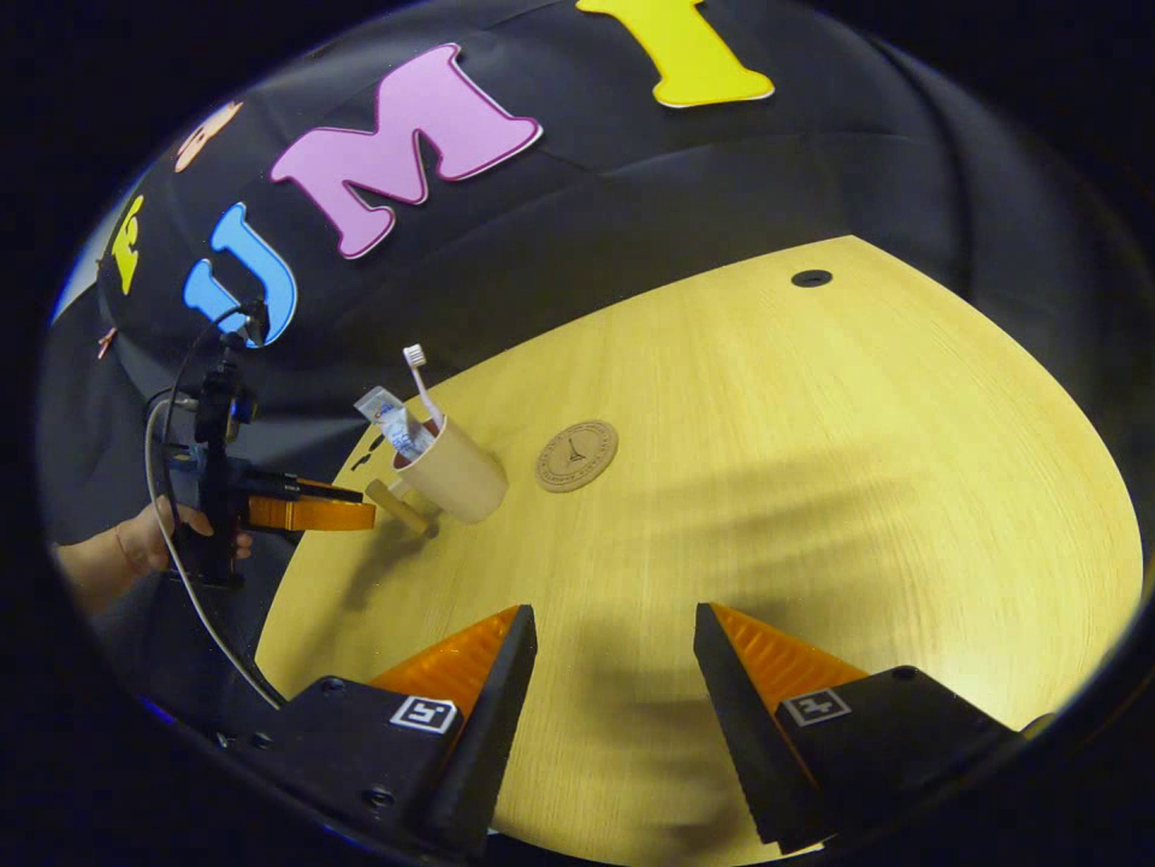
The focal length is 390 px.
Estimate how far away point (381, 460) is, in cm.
62.0
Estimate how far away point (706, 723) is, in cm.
15.1
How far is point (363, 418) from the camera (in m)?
0.829
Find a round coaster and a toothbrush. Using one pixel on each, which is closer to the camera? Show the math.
Round coaster: at (579, 449), depth ~ 37.6 cm
Toothbrush: at (414, 353), depth ~ 33.1 cm
Depths: 33.1 < 37.6
Closer: toothbrush
